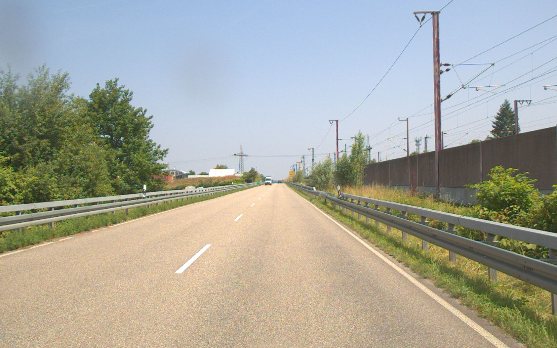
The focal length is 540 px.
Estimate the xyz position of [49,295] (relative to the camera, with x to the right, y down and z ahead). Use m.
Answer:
(-3.08, 1.56, 7.37)

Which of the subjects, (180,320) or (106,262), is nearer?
(180,320)

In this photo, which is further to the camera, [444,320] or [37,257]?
[37,257]

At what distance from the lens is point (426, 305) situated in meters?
6.75

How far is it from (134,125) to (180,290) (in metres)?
29.8

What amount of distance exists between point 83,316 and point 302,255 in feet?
18.8

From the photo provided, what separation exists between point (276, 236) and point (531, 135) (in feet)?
40.3

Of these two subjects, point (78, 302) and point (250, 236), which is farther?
point (250, 236)

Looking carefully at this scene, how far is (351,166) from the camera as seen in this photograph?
168ft

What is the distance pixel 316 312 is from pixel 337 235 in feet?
30.6

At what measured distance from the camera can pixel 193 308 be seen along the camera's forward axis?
6636mm

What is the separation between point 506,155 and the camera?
23672 mm

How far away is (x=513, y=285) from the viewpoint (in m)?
8.20

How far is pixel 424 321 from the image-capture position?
20.1ft

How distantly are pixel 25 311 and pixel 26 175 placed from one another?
49.4 feet

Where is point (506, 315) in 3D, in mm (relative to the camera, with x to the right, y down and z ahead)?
(2526, 1499, 5921)

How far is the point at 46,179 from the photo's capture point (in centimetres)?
2130

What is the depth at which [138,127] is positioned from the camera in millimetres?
36702

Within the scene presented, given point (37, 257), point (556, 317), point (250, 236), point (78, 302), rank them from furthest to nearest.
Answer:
point (250, 236)
point (37, 257)
point (78, 302)
point (556, 317)

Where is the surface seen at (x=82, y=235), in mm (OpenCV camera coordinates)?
(-5519, 1661, 15447)

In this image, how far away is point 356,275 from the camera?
889 cm

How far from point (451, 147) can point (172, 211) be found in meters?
16.2

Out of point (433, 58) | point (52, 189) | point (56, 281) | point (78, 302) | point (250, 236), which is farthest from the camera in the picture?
point (433, 58)
